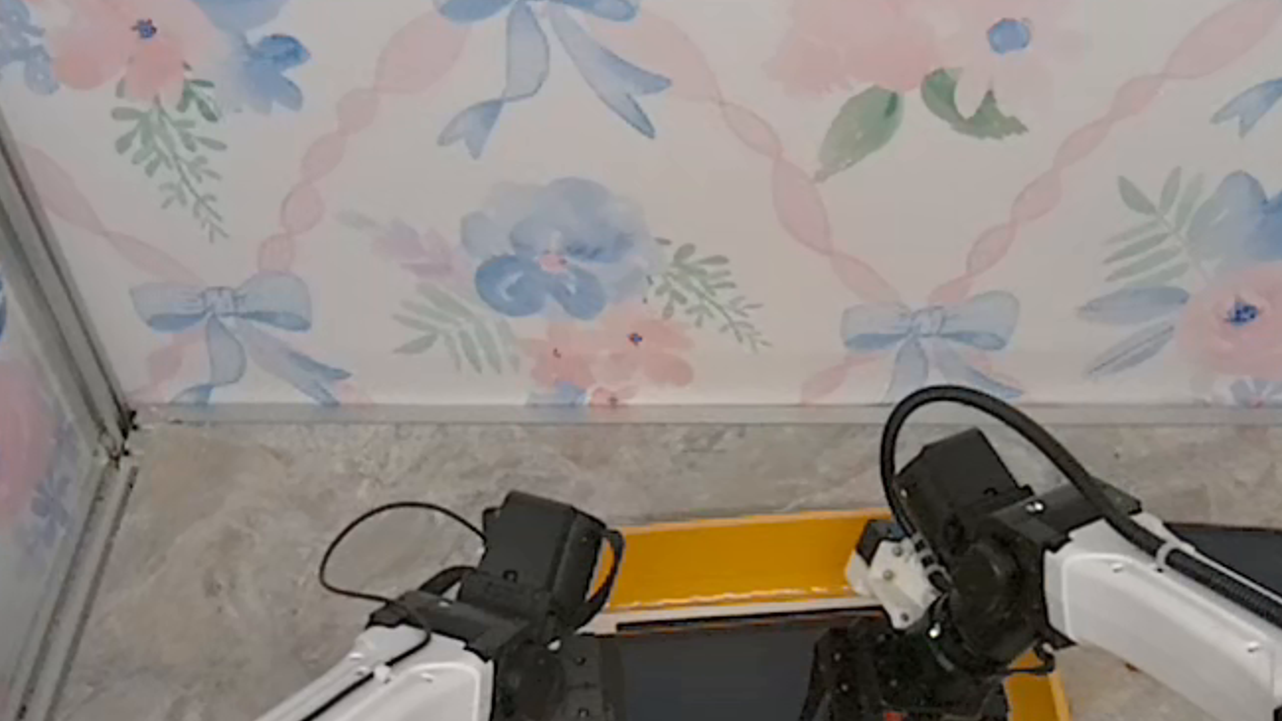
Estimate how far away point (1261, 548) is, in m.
1.153
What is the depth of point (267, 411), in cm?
123.9
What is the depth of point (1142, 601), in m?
0.705
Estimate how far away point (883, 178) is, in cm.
108.8
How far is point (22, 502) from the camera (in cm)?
115.3
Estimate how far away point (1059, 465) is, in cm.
76.8
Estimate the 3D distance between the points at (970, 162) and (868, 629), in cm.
38.3
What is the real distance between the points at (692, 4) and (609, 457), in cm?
36.7
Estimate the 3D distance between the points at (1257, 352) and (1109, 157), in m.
0.246
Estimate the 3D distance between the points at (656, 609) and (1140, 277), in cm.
46.3
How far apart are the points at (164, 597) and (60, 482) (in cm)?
18.6
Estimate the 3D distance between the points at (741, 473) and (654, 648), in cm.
19.0
